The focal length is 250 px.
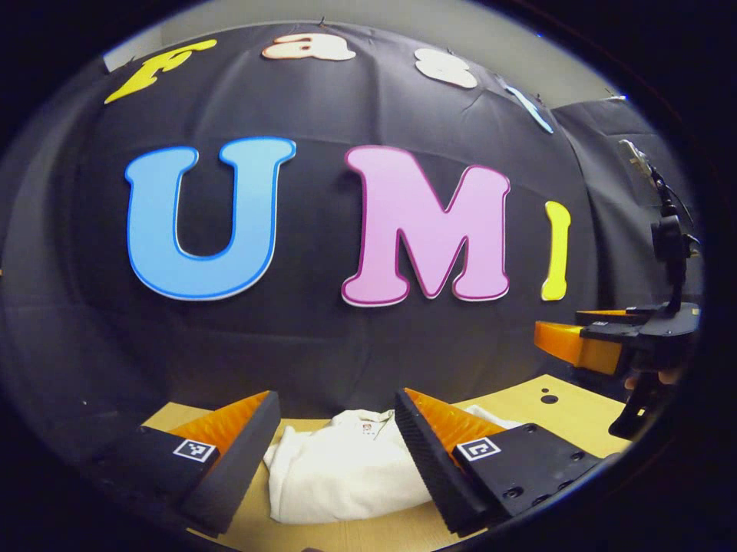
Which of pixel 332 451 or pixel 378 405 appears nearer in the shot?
pixel 332 451

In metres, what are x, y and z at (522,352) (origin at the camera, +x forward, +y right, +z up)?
(0.514, 0.404, -0.215)

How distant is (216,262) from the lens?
332 mm

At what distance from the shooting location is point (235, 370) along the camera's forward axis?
1.259 ft

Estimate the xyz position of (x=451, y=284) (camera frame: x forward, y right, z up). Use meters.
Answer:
(0.437, 0.154, -0.016)

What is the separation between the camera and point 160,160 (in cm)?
27.4

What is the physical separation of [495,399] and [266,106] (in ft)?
3.036

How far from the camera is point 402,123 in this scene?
396 mm

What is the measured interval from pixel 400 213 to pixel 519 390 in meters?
0.641

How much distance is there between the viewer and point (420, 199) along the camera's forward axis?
1.335 ft

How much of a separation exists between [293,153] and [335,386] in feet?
1.605

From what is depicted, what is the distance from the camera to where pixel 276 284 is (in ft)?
1.228

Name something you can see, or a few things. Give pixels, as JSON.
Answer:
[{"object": "wooden table", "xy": [560, 406]}, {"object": "cream garment", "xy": [338, 471]}]

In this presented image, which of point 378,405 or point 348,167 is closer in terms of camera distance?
point 348,167

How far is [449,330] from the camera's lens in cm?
45.3

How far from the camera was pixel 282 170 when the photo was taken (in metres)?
0.350

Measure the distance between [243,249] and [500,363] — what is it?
611 millimetres
